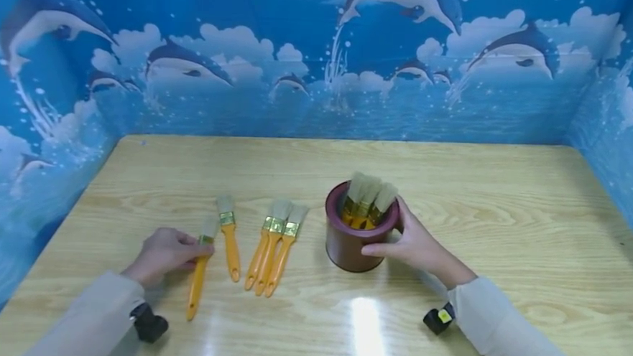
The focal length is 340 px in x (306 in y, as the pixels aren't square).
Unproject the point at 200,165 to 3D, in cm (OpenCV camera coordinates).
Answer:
(-23.8, -3.0, 71.6)

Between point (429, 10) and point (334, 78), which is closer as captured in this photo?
point (429, 10)

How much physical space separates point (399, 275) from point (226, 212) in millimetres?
318

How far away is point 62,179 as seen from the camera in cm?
60.2

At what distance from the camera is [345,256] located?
54.0 centimetres

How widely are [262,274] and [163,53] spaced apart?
1.463 feet

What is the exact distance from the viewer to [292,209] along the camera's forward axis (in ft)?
2.025

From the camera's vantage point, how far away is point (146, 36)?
57.1 cm

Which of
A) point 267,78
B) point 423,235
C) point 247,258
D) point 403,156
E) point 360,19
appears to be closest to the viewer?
point 423,235

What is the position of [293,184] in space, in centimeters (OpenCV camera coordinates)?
(-4.4, 1.4, 66.9)

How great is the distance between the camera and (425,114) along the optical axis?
0.669 metres

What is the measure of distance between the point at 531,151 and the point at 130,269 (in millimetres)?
762

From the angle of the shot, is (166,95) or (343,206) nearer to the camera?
(343,206)

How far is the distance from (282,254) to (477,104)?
476mm

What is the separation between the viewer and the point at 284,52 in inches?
22.95

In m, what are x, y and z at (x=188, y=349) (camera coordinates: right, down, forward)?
(-0.170, 0.254, 0.488)

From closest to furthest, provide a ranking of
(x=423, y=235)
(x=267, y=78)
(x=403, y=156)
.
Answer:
(x=423, y=235) → (x=267, y=78) → (x=403, y=156)

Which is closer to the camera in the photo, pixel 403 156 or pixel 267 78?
pixel 267 78

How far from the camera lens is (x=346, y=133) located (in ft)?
2.372

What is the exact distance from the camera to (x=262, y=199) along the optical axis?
641 mm

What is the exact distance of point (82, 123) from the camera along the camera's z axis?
640 millimetres

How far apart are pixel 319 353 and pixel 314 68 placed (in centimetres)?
49.5

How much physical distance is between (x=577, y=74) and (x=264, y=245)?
64.2 centimetres
